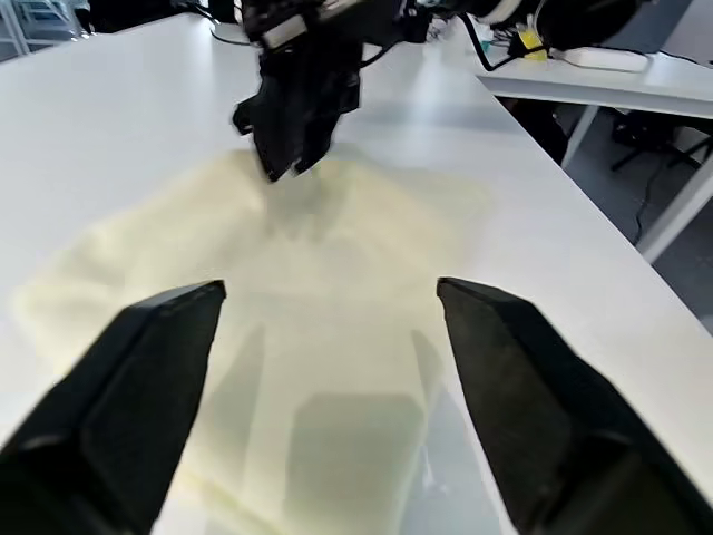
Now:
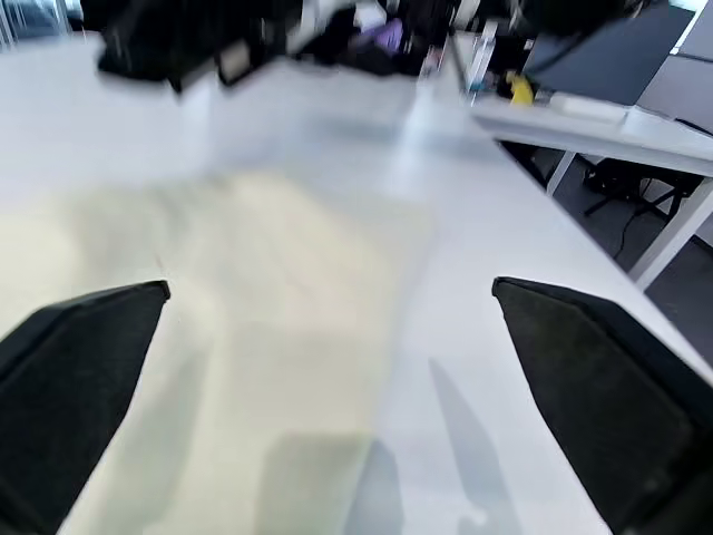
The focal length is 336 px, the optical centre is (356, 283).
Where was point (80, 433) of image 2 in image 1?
on the gripper
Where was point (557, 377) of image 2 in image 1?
on the gripper
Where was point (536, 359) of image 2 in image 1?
on the gripper
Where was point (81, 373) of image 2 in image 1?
on the gripper
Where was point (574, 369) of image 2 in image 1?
on the gripper
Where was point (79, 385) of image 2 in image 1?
on the gripper
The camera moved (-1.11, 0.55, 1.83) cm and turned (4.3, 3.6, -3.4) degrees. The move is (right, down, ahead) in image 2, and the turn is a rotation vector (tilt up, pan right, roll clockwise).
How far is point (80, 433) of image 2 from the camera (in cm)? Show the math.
Match in image 1: it moves with the camera, so can't triangulate
Depth by eye ~ 6.8 cm
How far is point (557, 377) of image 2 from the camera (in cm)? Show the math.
Match in image 1: it moves with the camera, so can't triangulate
Depth by eye ~ 7.4 cm
